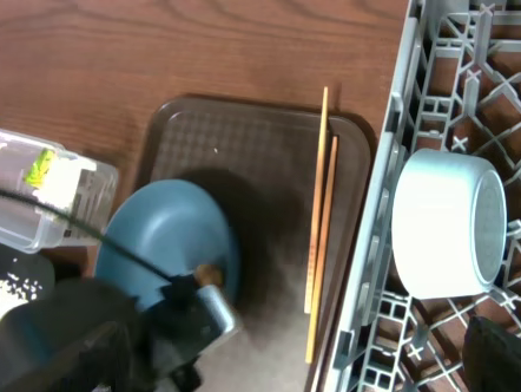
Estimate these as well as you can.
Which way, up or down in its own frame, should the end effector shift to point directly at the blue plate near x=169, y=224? down
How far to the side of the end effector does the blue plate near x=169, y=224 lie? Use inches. 6.4 to the left
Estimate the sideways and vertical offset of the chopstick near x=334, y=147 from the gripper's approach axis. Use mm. 34 to the right / 37 down
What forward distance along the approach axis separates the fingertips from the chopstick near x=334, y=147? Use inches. 13.0
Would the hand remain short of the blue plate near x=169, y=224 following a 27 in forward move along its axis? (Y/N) N
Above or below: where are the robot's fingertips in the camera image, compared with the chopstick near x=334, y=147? below
